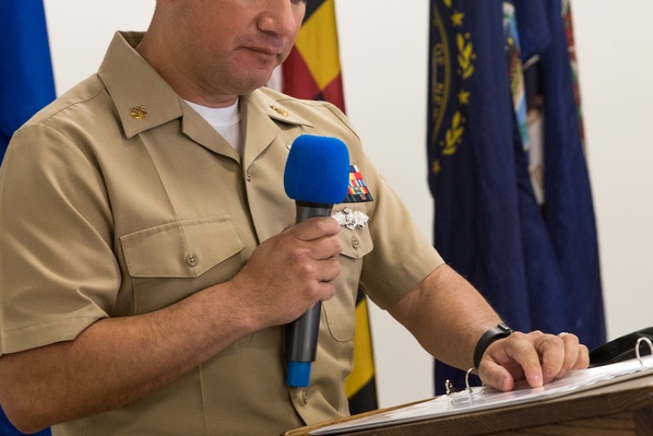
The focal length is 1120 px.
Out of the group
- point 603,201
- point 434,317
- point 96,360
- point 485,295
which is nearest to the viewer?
point 96,360

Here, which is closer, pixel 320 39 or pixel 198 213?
pixel 198 213

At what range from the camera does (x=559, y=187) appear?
3.21m

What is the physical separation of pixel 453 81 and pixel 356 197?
1.32 meters

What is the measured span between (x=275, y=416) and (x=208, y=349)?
0.18 meters

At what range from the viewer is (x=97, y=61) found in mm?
3681

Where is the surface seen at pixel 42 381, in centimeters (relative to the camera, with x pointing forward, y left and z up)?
(148, 37, -21)

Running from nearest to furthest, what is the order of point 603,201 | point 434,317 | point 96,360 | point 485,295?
1. point 96,360
2. point 434,317
3. point 485,295
4. point 603,201

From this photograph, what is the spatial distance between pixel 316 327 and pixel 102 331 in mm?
291

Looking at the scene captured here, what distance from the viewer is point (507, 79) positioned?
10.0 ft

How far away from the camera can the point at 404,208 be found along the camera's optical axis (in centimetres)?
200

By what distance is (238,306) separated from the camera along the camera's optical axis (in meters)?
1.49

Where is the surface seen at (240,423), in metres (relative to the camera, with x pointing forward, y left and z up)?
(1.59, 0.12, -0.29)

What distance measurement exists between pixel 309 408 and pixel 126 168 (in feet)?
1.44

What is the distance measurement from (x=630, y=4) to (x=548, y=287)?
1.99m

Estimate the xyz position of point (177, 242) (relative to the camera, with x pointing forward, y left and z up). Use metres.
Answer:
(1.61, 0.21, -0.03)

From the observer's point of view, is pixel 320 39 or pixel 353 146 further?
pixel 320 39

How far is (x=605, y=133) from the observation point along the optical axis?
4596 mm

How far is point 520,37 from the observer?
125 inches

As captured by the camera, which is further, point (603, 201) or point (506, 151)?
point (603, 201)

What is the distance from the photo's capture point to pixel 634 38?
466cm

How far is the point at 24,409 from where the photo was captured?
1.48 m

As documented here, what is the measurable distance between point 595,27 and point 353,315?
3.14 meters
